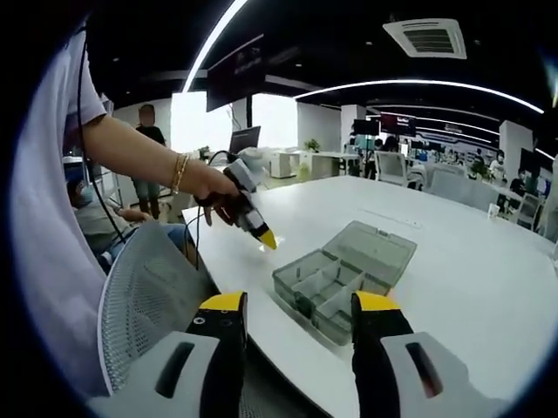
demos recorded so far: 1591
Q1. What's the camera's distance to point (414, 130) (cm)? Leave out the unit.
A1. 229

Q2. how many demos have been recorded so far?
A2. 1591 demos have been recorded so far.

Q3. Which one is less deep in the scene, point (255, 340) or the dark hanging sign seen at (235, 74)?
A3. point (255, 340)

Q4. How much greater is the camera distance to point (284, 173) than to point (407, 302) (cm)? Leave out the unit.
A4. 478

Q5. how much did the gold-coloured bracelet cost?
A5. can't tell from the photo

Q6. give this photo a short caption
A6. gripper facing an open plastic box in an office

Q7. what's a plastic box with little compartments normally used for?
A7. sorting and storing small items

